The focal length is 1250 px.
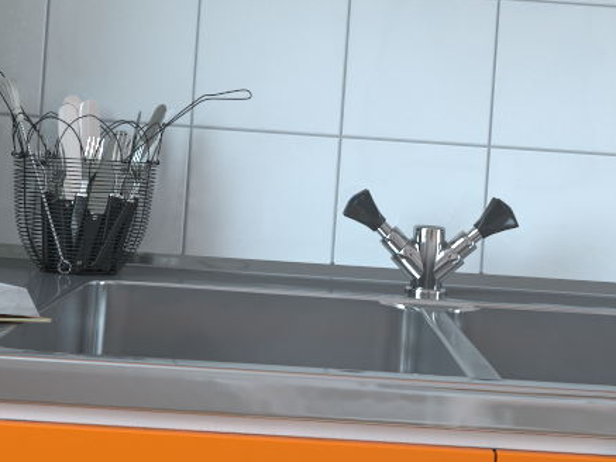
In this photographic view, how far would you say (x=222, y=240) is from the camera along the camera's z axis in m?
1.56

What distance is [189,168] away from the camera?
156 cm

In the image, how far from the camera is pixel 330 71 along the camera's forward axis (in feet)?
5.08

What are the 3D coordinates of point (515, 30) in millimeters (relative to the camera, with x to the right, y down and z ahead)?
(260, -252, 1547)

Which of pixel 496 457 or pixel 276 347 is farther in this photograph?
pixel 276 347

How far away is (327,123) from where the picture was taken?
155cm

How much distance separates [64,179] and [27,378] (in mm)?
620

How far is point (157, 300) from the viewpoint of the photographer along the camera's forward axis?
1.40 m

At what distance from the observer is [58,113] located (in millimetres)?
1552

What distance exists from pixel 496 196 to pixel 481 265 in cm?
9

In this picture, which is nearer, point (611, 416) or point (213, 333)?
point (611, 416)

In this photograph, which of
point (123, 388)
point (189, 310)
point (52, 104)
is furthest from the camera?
point (52, 104)

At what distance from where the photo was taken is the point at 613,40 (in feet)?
5.08

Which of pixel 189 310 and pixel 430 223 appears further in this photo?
pixel 430 223

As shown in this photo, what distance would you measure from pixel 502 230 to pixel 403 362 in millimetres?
192

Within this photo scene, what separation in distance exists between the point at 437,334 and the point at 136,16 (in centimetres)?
61

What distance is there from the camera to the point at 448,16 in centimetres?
155

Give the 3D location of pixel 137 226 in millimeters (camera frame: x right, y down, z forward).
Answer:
(-192, -6, 1418)

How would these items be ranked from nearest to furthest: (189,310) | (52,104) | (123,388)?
(123,388), (189,310), (52,104)

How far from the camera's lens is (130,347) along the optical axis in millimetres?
1399

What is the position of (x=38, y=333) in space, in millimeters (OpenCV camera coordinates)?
(-238, 90, 1123)

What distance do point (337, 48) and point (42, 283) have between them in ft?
1.57

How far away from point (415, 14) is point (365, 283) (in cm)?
34
